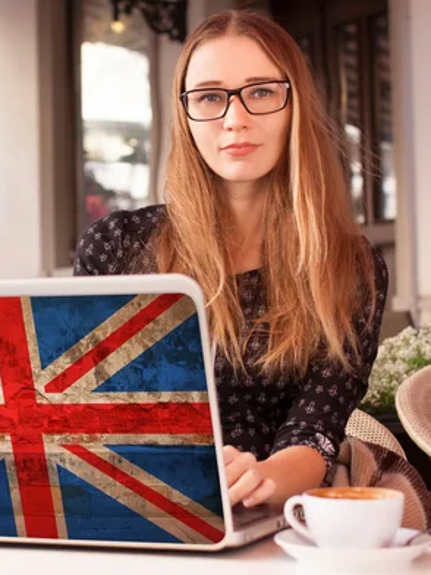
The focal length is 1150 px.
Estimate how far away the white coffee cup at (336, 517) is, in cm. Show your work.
Edge pixels: (284, 516), (402, 516)
Actual size ≈ 8.9 cm
Apparent size = 402 − 284 = 118 px
Distance from the camera = focal length × actual size ÷ apparent size = 1150 × 8.9 ÷ 118 = 86.7 cm
